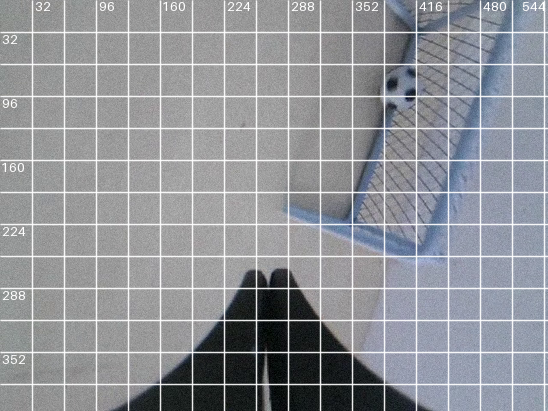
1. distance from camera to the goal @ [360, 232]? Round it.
29 cm
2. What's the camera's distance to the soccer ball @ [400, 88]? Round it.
38 cm
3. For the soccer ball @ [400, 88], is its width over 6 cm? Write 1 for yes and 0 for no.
0
